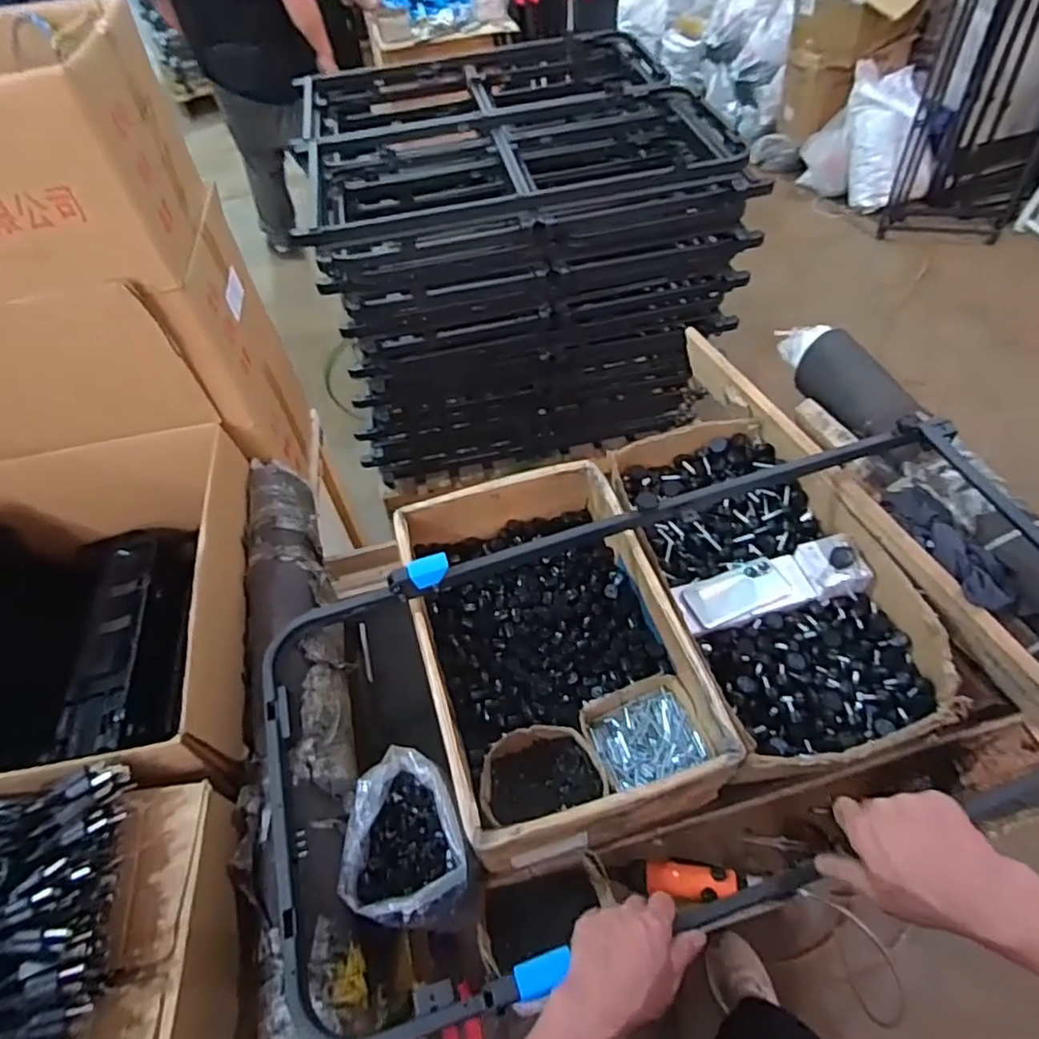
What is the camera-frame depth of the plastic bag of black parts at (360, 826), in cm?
79.9
